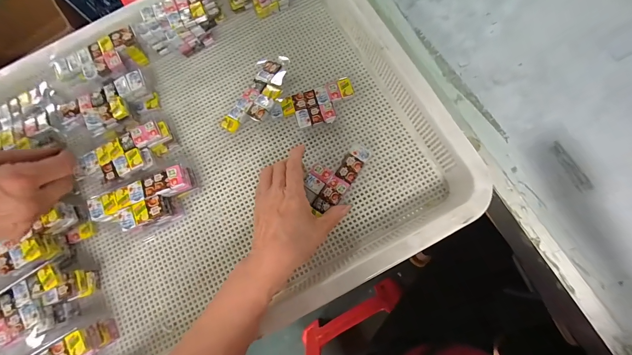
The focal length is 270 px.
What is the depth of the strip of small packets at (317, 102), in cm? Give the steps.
Endpoints: (272, 118), (354, 92)
Real size ≈ 11.7 cm
Apparent size = √((354 - 272)² + (118 - 92)²) = 86 px
Distance from the camera = focal length · real size / apparent size = 270 · 11.7 / 86 = 36.7 cm
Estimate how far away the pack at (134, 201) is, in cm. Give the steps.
Endpoints: (91, 219), (194, 179)
Real size ≈ 14.0 cm
Apparent size = √((194 - 91)² + (219 - 179)²) = 110 px
Distance from the camera = focal length · real size / apparent size = 270 · 14.0 / 110 = 34.4 cm
